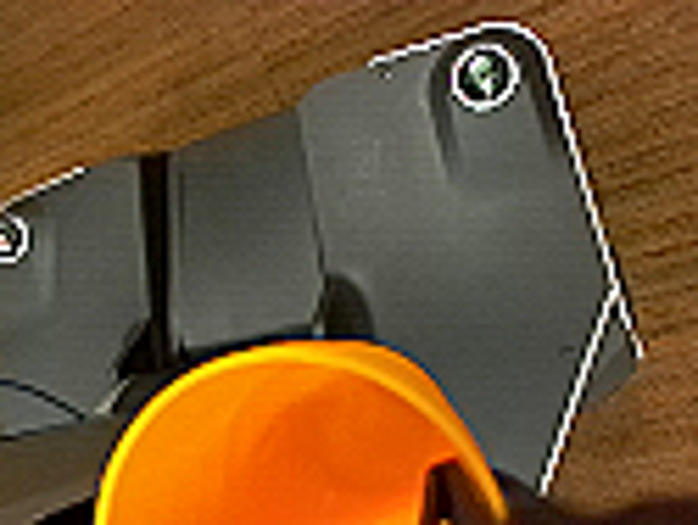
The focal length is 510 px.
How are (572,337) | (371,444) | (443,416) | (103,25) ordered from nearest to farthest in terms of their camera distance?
(443,416) < (371,444) < (572,337) < (103,25)

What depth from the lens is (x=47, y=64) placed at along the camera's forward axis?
0.869 m

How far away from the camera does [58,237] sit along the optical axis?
23.01 inches

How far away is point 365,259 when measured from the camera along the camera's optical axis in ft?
1.442

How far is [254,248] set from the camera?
527 mm

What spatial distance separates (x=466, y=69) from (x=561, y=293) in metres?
0.202

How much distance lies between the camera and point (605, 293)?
364 millimetres

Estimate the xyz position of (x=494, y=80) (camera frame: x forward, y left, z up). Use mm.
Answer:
(411, -121, 151)

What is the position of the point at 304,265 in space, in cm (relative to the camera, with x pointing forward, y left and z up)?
(49.5, 4.2, -0.3)

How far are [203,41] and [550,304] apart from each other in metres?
0.646

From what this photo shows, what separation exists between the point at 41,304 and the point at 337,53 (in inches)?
17.93

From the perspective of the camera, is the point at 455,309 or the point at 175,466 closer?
the point at 175,466

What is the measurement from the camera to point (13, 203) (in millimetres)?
613

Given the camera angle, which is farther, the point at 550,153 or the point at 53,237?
the point at 53,237

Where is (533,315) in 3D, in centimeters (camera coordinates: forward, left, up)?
(37.9, -14.3, -4.1)

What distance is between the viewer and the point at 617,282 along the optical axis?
368mm

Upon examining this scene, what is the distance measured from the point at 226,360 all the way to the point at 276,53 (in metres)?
0.680

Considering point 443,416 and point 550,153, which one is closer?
point 443,416

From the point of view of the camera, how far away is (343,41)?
0.642 metres

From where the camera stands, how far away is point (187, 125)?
29.44 inches

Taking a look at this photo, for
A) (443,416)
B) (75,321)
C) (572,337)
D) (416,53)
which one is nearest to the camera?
(443,416)

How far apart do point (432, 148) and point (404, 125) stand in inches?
1.35

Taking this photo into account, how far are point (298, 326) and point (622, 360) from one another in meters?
0.280
